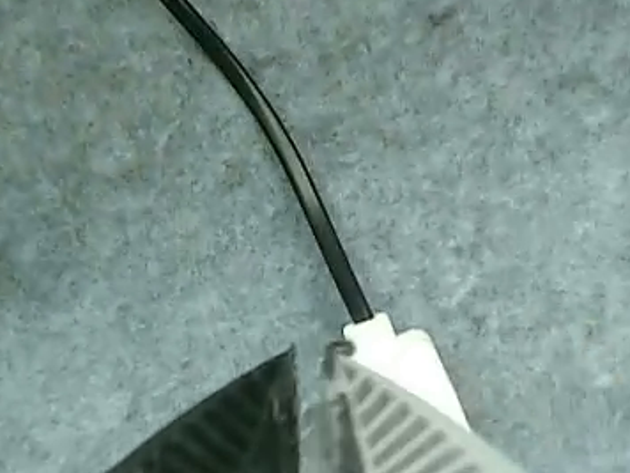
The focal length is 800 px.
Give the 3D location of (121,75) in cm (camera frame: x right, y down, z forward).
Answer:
(-4.9, -4.1, 20.7)

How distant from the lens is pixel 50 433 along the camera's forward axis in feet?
0.710

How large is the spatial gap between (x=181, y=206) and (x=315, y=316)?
0.148 feet

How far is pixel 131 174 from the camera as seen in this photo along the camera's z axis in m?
0.209

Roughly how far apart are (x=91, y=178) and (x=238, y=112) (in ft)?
0.138

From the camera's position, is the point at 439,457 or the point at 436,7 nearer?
the point at 439,457

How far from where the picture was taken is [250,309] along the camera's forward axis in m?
0.208

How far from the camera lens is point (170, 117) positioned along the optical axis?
0.206 metres

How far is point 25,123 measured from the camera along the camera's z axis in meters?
0.210

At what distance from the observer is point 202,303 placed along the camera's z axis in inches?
8.25

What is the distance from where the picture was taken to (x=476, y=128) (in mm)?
199

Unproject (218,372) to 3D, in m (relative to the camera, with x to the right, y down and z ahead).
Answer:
(-0.025, 0.036, 0.211)

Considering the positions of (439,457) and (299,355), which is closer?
(439,457)

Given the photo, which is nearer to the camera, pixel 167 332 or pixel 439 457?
pixel 439 457

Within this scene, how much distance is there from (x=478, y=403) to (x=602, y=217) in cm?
5.7

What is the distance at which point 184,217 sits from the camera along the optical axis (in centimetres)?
20.8

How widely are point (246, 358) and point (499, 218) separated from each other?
7.5 centimetres

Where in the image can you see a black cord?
(245,91)
